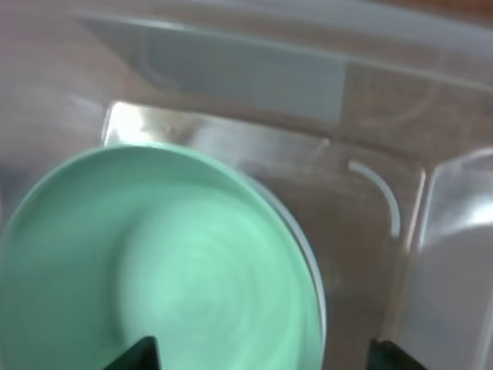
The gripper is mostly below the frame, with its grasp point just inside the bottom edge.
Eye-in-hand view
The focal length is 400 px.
jaw tip to the container at 410,121 distance: 13.0 cm.
